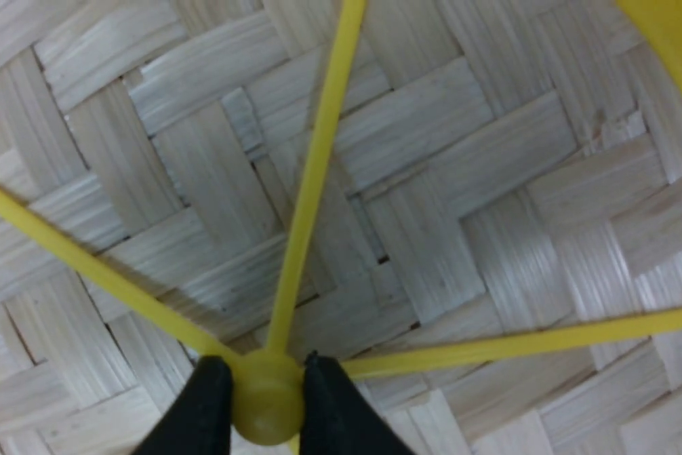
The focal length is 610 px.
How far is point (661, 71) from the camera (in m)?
0.116
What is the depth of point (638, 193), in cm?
12.0
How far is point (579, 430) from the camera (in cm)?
12.7
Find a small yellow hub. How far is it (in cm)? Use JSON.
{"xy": [268, 375], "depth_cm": 10.8}
